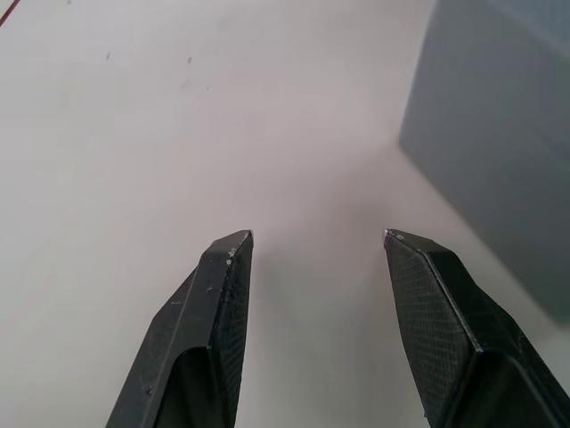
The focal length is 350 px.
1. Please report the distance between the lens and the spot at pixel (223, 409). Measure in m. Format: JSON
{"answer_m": 0.064}
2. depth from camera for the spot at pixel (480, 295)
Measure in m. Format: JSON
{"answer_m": 0.063}
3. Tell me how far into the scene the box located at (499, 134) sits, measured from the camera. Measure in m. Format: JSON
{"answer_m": 0.075}
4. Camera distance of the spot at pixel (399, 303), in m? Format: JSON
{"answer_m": 0.086}
